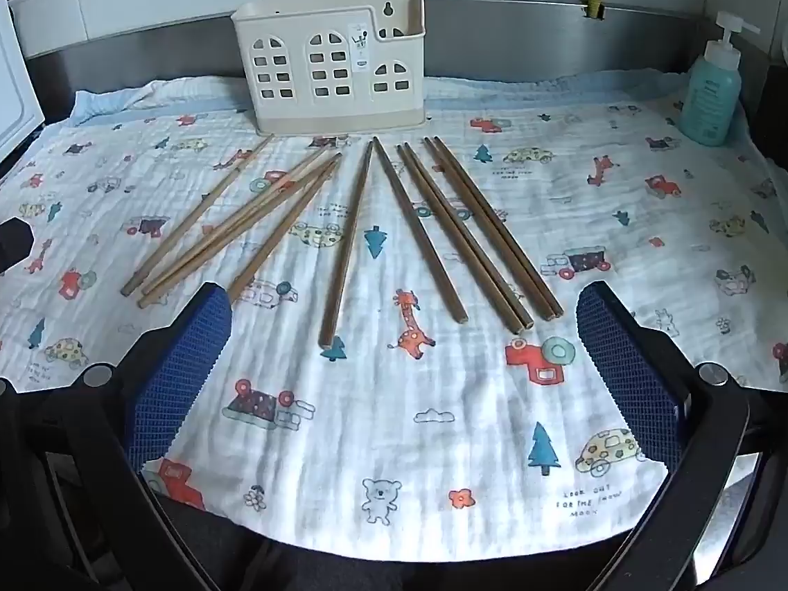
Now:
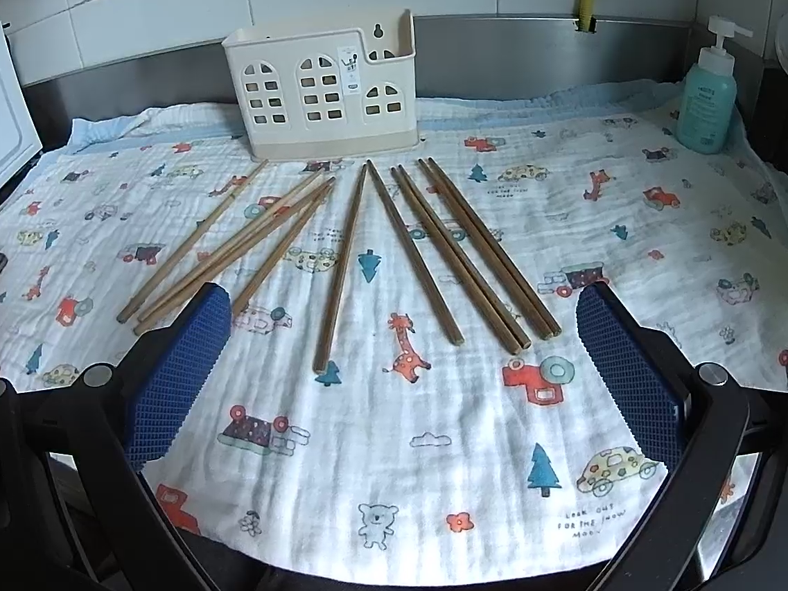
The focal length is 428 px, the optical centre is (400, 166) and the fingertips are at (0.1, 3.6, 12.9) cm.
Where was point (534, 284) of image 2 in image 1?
[537, 265]
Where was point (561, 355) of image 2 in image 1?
[562, 336]
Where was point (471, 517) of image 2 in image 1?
[473, 494]
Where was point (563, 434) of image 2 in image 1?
[563, 414]
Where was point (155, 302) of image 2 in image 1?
[159, 276]
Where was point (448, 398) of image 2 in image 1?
[452, 375]
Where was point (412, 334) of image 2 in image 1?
[416, 310]
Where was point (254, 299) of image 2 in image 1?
[260, 273]
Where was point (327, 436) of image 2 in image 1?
[332, 411]
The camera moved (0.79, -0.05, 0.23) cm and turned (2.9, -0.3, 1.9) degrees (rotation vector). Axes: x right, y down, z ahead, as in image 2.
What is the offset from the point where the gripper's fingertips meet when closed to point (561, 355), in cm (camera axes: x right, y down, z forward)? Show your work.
Same point in image 1: (562, 336)
Lens distortion: noticeable, but triangulation still works here
With the camera's turn undone = (562, 336) rotated by (-2.9, 0.3, -1.9) degrees = (574, 356)
Parallax in x = 574 - 561 = 13 px
Pixels from centre = 574 - 400 = 174 px
Depth = (focal length * move right - pixels from centre * move ahead) / parallax = (428 * 0.79 - 174 * 0.23) / 13 = (338.12 - 40.02) / 13 = 298.1 / 13 = 22.9 cm
Right of the camera: about 9.8 cm
Down from the camera: about 11.5 cm
Offset = (right, down, depth) - fingertips = (9.8, 11.5, 22.9) - (0.1, 3.6, 12.9) = (9.7, 7.9, 10.0) cm
Between the fingers? no
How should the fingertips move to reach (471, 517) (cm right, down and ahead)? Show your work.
Same point in image 1: (473, 494)
Lens distortion: noticeable, but triangulation still works here
With the camera's turn undone = (473, 494) rotated by (-2.9, 0.3, -1.9) degrees = (490, 527)
Parallax in x = 490 - 471 = 19 px
Pixels from centre = 490 - 400 = 90 px
Depth = (focal length * move right - pixels from centre * move ahead) / parallax = (428 * 0.79 - 90 * 0.23) / 19 = (338.12 - 20.7) / 19 = 317.42 / 19 = 16.7 cm
Right of the camera: about 3.8 cm
Down from the camera: about 18.6 cm
Offset = (right, down, depth) - fingertips = (3.8, 18.6, 16.7) - (0.1, 3.6, 12.9) = (3.7, 15.0, 3.8) cm
Between the fingers? no
